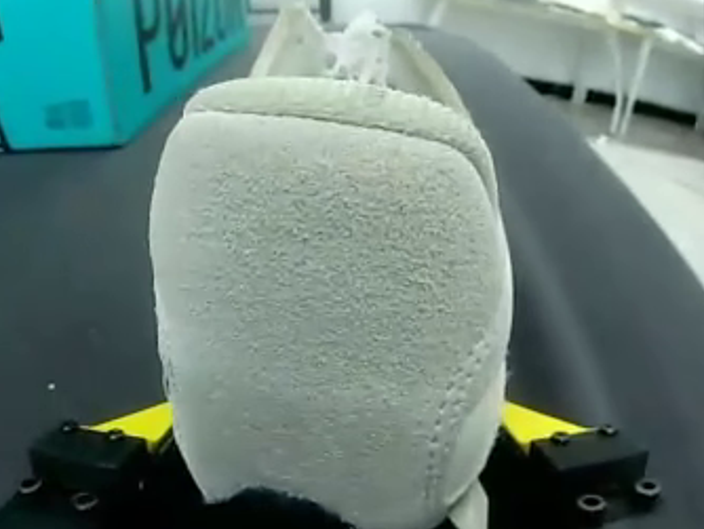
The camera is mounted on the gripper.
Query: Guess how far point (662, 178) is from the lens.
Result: 82.1 inches
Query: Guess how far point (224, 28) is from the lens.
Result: 19.3 inches
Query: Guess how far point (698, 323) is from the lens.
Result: 7.3 inches
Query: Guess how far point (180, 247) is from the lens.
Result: 2.4 inches
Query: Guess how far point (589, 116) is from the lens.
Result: 104.8 inches
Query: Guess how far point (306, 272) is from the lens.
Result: 2.4 inches
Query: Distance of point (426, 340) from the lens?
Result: 2.5 inches
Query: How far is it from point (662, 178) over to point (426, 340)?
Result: 108.0 inches
